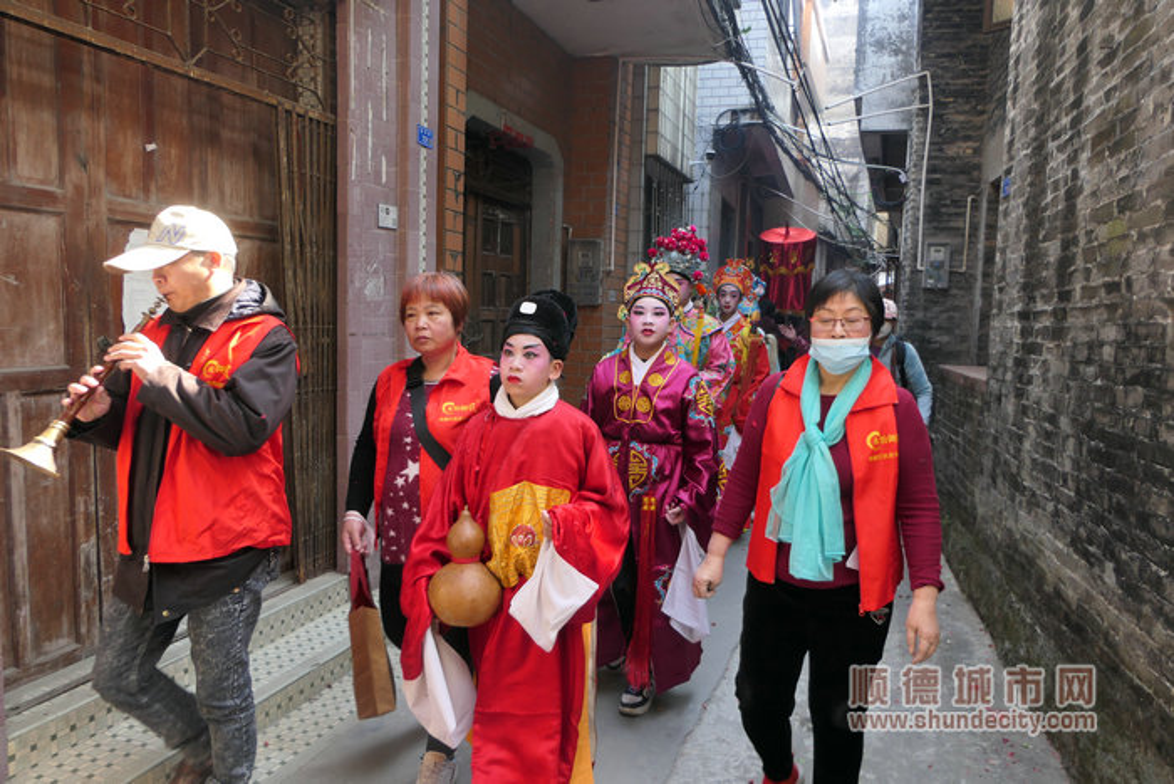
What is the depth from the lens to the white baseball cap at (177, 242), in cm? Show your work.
Edge pixels: (103, 264), (237, 247)
Actual size across the line of sight ≈ 30.9 cm
Apparent size = √((237 - 103)² + (264 - 247)²) = 135 px
Focal length ≈ 780 px
Distance from the camera = focal length · actual size / apparent size = 780 · 30.9 / 135 = 178.5 cm
